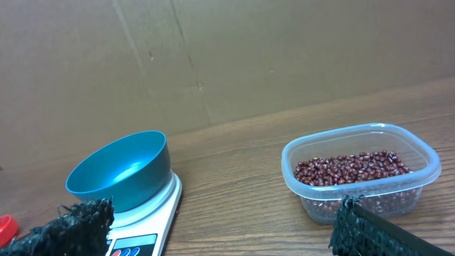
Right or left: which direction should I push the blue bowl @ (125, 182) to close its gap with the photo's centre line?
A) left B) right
B)
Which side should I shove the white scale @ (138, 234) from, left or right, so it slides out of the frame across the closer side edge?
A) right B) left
A)
